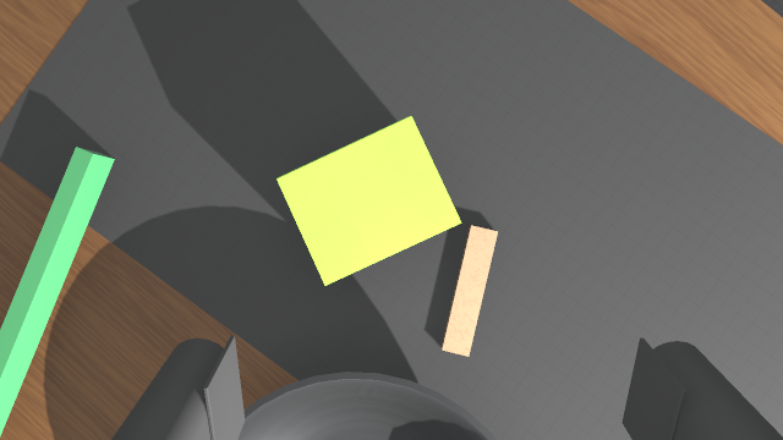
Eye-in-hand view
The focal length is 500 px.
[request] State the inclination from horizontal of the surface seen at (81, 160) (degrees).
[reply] 1°.
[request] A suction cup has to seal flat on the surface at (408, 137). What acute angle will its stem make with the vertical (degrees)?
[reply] 0°.
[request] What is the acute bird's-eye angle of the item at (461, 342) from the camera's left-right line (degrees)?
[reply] 77°.
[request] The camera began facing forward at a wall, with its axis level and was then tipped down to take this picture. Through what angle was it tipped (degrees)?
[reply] 87°.
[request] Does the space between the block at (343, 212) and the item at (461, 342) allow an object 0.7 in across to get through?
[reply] No.
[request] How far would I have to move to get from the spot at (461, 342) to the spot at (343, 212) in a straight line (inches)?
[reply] 3.8 in.
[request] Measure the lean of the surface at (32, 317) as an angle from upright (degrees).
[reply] 1°.
